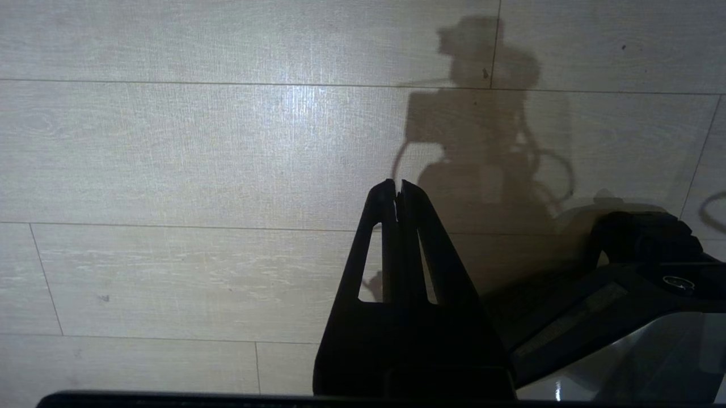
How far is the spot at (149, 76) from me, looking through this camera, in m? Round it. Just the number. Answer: 0.46
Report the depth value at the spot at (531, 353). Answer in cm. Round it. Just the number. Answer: 33
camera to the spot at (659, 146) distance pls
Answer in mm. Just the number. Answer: 479
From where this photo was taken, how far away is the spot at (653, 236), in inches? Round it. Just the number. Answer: 16
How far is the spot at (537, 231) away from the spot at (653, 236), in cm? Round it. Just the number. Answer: 14
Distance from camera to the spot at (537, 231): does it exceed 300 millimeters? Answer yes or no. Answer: Yes
